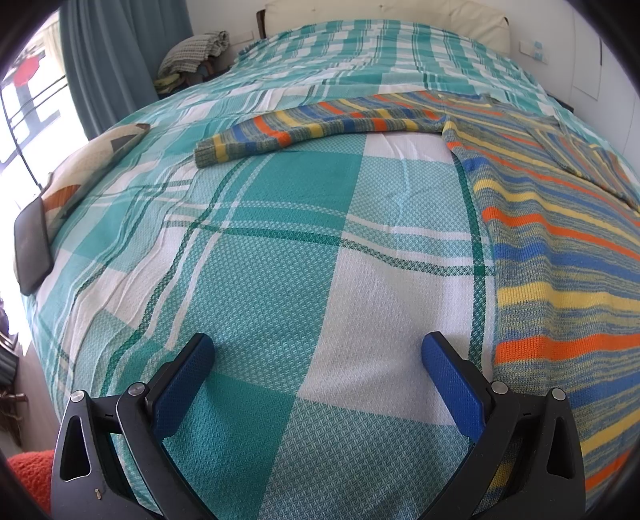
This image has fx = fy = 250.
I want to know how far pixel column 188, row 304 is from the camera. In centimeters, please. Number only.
11.2
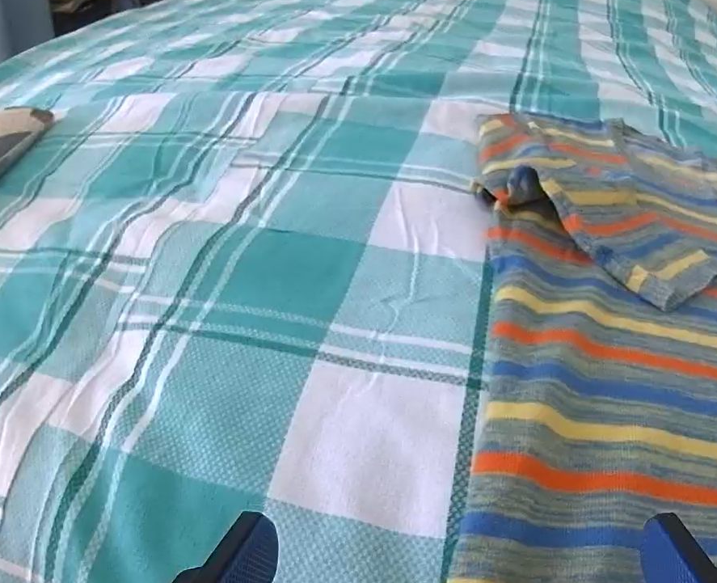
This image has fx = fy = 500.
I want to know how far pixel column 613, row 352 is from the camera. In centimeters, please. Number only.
24.1
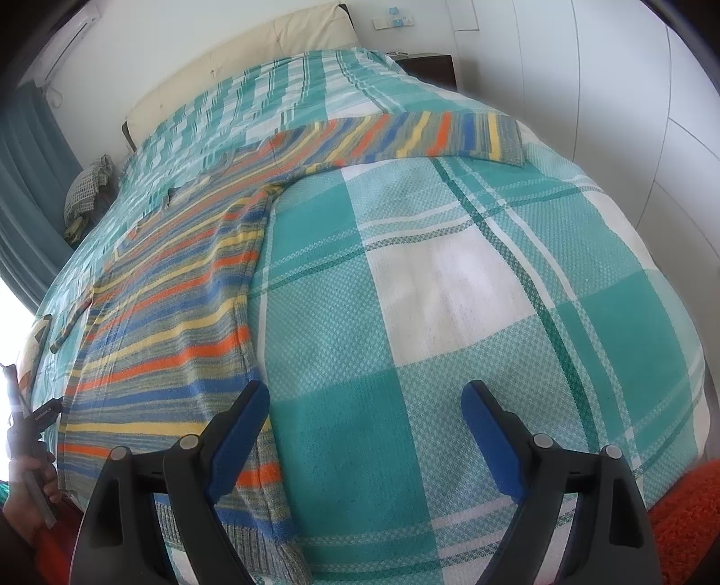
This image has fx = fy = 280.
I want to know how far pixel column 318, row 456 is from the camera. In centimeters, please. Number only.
11.6
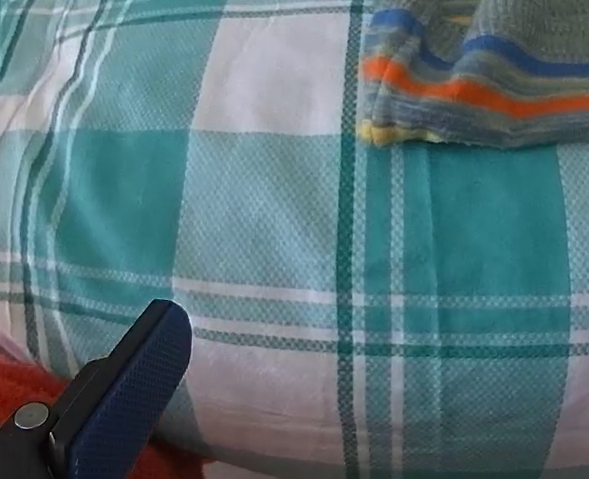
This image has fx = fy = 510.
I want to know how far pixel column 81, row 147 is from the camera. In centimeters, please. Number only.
26.4
